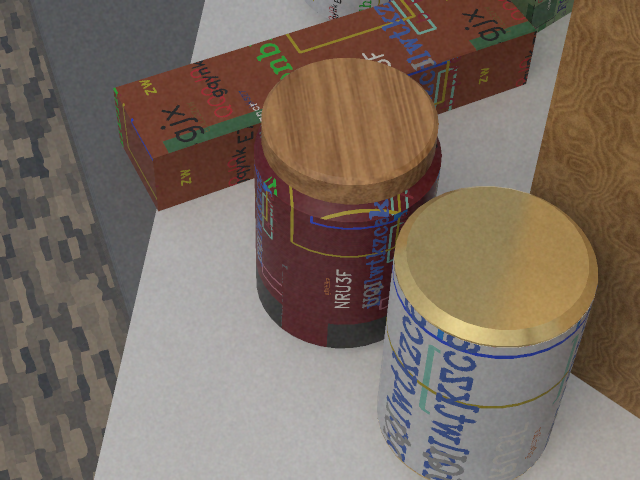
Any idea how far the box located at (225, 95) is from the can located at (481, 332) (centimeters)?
22.1
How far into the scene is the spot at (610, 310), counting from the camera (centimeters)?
52.5
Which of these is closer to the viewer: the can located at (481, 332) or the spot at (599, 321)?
can located at (481, 332)
